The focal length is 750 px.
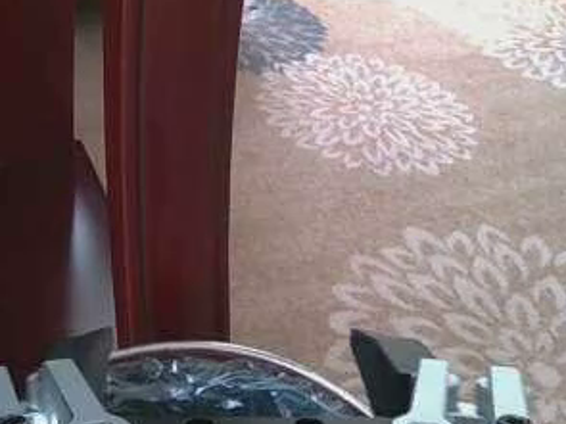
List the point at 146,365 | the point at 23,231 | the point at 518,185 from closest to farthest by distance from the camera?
1. the point at 146,365
2. the point at 23,231
3. the point at 518,185

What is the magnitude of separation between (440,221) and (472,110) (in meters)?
0.300

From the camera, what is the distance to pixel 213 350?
0.392 meters

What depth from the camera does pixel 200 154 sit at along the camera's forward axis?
43.2 cm

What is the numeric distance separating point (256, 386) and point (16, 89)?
0.493 m

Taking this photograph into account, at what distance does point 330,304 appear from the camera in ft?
2.605

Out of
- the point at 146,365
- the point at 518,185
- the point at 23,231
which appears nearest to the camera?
the point at 146,365

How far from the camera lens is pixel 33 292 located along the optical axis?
65.0 cm

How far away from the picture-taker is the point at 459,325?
0.804 m

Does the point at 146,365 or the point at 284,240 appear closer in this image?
the point at 146,365

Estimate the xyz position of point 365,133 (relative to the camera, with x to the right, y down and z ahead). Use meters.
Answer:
(0.113, -0.110, 1.062)

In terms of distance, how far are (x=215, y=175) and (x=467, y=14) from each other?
1.142 m

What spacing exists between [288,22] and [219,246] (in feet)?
3.009

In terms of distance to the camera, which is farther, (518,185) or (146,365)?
(518,185)

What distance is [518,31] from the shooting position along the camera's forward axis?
1.424 metres

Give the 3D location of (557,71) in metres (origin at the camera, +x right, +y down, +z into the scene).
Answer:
(0.459, -0.238, 1.311)

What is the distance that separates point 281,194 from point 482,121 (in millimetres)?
384

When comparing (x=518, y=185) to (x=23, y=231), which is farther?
(x=518, y=185)

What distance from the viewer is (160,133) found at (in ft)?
1.362

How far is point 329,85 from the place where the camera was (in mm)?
1157

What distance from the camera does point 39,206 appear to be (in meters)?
0.744

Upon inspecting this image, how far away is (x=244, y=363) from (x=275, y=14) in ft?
3.418

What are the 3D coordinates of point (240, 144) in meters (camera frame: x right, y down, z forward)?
(-0.058, -0.089, 0.994)
